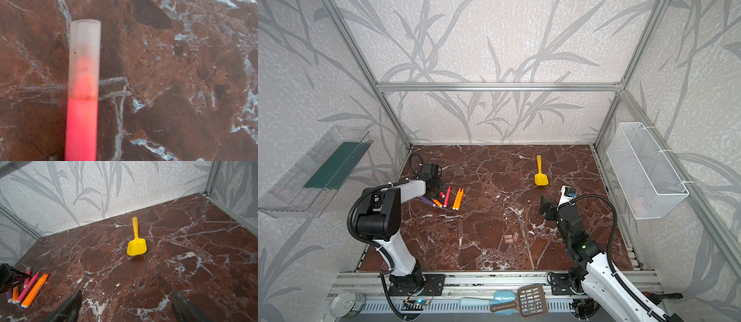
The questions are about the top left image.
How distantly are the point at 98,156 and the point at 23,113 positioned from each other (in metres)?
0.046

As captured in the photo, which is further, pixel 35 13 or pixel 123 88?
pixel 123 88

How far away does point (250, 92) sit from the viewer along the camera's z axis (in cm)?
16.1

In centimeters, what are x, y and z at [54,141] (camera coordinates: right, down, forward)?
(-3.8, 3.0, 9.3)

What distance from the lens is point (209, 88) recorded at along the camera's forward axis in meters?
0.143

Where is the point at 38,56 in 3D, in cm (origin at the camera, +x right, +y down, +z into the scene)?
(-4.5, -1.1, 8.7)

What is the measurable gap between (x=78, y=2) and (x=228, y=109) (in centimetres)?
11.9

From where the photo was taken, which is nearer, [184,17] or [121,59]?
[121,59]

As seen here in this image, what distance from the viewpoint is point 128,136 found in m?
0.115

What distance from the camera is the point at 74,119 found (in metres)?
0.086

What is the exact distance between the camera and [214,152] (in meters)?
0.146

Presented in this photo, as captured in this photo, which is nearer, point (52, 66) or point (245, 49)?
point (52, 66)

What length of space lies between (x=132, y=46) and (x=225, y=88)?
0.241 feet

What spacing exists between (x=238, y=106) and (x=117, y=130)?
90mm

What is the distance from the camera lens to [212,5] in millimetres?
143

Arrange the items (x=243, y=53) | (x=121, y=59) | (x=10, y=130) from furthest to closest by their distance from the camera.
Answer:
(x=243, y=53) > (x=121, y=59) > (x=10, y=130)

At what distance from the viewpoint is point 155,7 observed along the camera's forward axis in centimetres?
12.1

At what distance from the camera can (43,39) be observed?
88 mm

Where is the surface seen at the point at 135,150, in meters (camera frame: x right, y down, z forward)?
(0.002, 0.037, 0.117)

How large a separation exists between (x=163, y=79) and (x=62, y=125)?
0.217 feet

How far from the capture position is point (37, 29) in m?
0.087

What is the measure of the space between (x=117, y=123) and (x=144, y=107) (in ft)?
0.062

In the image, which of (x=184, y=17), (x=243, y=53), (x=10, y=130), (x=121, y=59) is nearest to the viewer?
(x=10, y=130)
